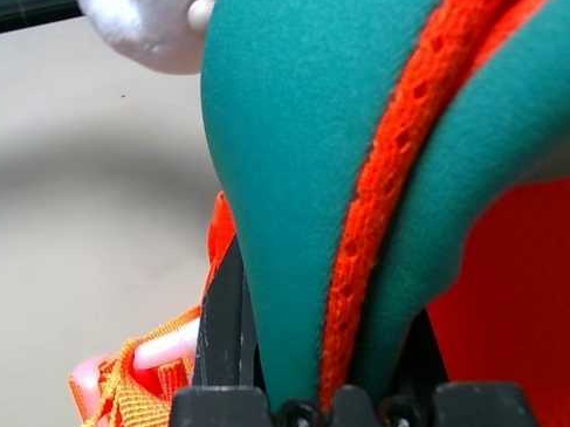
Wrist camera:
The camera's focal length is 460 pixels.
- the teal shoulder strap located at (300,214) z-depth: 6.7 cm
- depth at the spot at (248,145): 6.7 cm
- range the spot at (241,152) to the teal shoulder strap located at (300,214): 1.3 cm
